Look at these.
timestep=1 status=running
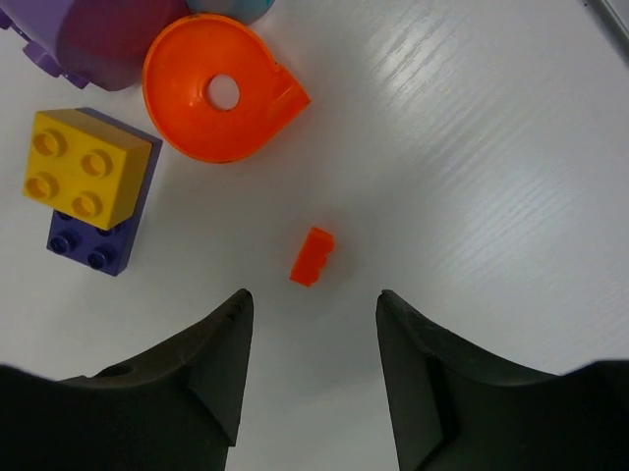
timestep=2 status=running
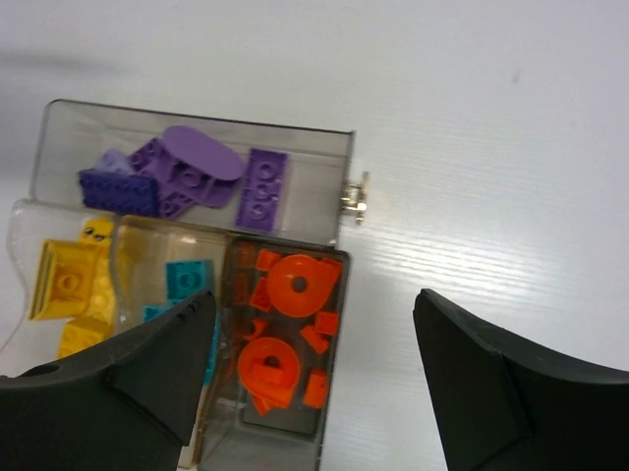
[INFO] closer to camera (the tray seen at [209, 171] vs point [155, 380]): point [155, 380]
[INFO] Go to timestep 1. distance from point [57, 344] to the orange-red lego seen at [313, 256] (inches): 5.5
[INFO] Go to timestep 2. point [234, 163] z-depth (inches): 11.9
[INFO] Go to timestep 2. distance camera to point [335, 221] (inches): 12.4
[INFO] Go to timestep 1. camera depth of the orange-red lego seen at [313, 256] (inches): 6.4
